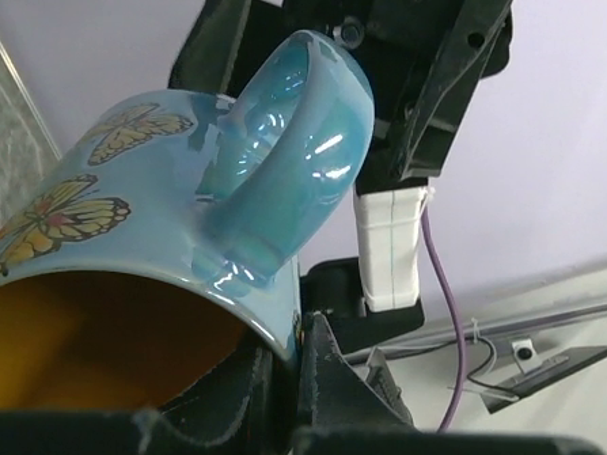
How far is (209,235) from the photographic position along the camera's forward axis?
10.8 cm

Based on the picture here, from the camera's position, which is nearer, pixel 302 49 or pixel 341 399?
pixel 341 399

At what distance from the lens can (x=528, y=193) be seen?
89.1cm

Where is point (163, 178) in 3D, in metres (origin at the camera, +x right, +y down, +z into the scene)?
(-0.030, -0.010, 0.117)

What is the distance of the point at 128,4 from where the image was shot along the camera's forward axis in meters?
0.782

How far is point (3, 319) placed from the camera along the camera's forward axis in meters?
0.126

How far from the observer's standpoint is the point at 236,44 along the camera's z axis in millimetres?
236

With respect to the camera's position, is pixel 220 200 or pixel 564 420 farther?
pixel 564 420

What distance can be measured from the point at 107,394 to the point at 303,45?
0.353 ft

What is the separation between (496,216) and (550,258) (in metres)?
0.140

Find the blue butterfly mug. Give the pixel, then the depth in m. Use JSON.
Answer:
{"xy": [158, 230], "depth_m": 0.103}

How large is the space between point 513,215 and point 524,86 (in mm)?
219

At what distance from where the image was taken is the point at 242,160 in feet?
0.421

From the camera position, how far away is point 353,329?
1.839ft

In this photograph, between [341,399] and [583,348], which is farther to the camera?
[583,348]

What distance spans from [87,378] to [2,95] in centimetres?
71.5

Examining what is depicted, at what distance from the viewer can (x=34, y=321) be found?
13.6 centimetres

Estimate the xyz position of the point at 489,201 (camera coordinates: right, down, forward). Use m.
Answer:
(0.317, -0.044, 0.899)
